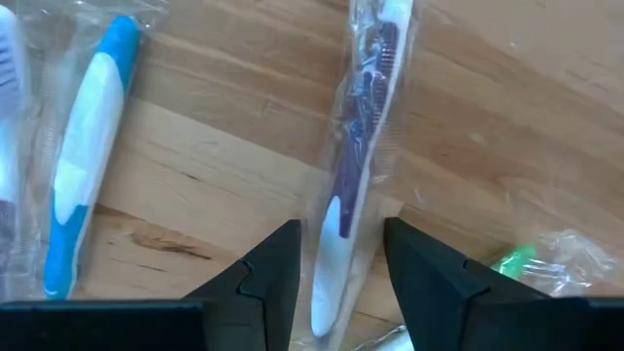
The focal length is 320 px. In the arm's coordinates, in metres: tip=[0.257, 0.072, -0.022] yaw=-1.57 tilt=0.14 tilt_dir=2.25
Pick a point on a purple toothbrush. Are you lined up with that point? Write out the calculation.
Purple toothbrush: at (359, 166)
Going straight down, the gripper lands at: (349, 228)
Gap right in the image ≈ 0.002 m
Gap up in the image ≈ 0.027 m
Image right, in the arm's axes = (cos(yaw), sin(yaw)) = (cos(-1.57), sin(-1.57)) = (0.001, -1.000)
Image up, in the arm's axes = (-sin(yaw), cos(yaw)) = (1.000, 0.001)
Move = gap right × image right + gap up × image up = 0.002 × (0.001, -1.000) + 0.027 × (1.000, 0.001) = (0.027, -0.002) m
New position = tip + move = (0.257, 0.072) + (0.027, -0.002) = (0.284, 0.070) m
Distance to move = √(0.027² + (-0.002)²) = 0.027 m
Lined up (within 0.02 m)? 0.027 ≥ 0.02, so no
